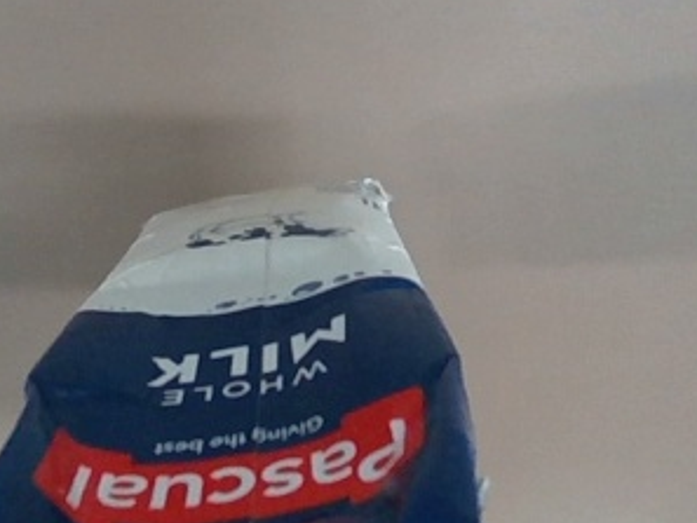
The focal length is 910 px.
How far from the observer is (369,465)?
12.1 centimetres

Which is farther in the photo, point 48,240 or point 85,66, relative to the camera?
point 48,240

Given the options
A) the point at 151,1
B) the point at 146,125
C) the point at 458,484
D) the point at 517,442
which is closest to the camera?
the point at 458,484

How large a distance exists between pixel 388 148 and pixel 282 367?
273 mm

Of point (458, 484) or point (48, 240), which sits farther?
point (48, 240)

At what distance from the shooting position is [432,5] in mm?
385

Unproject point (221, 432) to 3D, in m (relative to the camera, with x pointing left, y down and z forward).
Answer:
(0.018, 0.025, 0.132)

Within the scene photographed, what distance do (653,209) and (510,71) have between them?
0.10 metres

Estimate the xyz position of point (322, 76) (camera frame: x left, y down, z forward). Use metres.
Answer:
(0.012, -0.082, 0.398)

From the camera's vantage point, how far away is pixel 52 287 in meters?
0.44

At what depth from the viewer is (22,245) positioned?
43.1 cm

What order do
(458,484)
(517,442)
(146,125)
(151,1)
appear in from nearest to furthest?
(458,484), (151,1), (146,125), (517,442)

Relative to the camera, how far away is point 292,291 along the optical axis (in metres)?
0.18

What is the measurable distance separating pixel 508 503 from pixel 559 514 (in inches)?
1.20

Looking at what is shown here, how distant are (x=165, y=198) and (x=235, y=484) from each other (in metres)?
0.32

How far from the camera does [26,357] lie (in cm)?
45.8

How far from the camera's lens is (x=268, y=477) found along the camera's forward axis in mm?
120

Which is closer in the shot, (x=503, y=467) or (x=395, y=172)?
(x=395, y=172)

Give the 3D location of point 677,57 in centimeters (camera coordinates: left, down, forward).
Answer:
(-14.3, -8.9, 39.7)

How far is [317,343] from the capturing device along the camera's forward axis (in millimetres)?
158

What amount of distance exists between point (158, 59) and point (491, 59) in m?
0.14

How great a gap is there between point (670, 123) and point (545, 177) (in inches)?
2.34

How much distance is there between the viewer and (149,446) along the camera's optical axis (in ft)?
0.43
